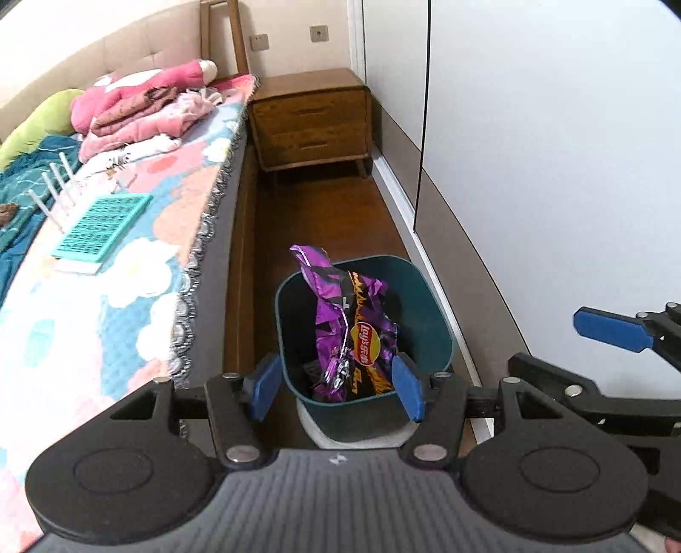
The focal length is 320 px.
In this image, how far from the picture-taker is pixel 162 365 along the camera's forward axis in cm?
36.5

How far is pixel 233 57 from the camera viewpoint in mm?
1068

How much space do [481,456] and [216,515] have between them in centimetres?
5.2

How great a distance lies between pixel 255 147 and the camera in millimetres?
1173

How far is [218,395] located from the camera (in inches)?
3.33

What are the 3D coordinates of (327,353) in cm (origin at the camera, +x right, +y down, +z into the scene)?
(-1.5, 8.9, 41.4)

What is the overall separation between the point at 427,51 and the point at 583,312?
0.705 metres

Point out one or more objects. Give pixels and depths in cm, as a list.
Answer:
- teal grid tray (101, 227): 52.3 cm
- bed (140, 263): 47.5 cm
- white wardrobe wall (553, 170): 32.9 cm
- dark teal trash bin (430, 309): 45.0 cm
- wooden nightstand (310, 119): 112.4 cm

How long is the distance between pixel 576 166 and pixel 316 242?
92.8cm

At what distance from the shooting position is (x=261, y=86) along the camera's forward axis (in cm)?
113.9

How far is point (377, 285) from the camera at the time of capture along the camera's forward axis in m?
0.495

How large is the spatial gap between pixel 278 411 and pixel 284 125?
1007mm

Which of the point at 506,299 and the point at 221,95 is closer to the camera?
the point at 506,299

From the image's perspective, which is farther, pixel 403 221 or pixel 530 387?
pixel 403 221

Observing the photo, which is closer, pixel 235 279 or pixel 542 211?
pixel 542 211

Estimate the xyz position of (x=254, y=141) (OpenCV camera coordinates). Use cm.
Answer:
(-33.5, -57.3, 115.5)

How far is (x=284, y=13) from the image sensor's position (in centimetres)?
100.7

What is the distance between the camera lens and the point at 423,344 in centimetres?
49.0
